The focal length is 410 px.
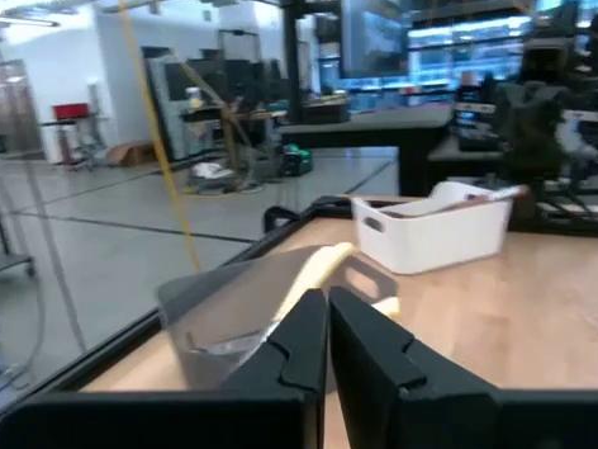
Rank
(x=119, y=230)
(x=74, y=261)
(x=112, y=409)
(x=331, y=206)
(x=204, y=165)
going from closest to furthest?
(x=112, y=409) → (x=331, y=206) → (x=74, y=261) → (x=119, y=230) → (x=204, y=165)

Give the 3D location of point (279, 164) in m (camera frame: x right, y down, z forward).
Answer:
(-0.240, -0.726, 4.973)

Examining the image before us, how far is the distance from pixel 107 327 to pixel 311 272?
2063 mm

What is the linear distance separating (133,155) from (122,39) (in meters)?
1.570

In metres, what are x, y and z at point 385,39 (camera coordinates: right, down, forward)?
(0.261, -0.556, 1.250)

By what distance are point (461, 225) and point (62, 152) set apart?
20.292 ft

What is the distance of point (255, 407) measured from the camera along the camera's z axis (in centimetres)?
3.4

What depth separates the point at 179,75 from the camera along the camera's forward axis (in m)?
4.832

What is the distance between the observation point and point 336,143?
115.4cm

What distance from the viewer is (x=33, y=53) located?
16.833 feet

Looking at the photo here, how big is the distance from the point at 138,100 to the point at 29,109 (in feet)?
4.526

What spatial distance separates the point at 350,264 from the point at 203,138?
5.156 meters

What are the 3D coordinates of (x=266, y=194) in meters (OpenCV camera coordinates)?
(-0.365, -0.333, 4.611)

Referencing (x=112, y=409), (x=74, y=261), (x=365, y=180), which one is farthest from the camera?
(x=365, y=180)

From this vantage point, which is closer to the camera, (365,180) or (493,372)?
(493,372)

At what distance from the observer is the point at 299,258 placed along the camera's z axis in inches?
17.49

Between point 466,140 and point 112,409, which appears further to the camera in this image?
point 466,140

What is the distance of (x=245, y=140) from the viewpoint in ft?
16.385

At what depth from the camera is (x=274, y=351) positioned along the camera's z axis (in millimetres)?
69

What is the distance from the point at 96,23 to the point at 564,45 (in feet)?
20.509

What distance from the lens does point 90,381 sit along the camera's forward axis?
0.379 metres

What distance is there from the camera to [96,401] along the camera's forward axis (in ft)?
0.112
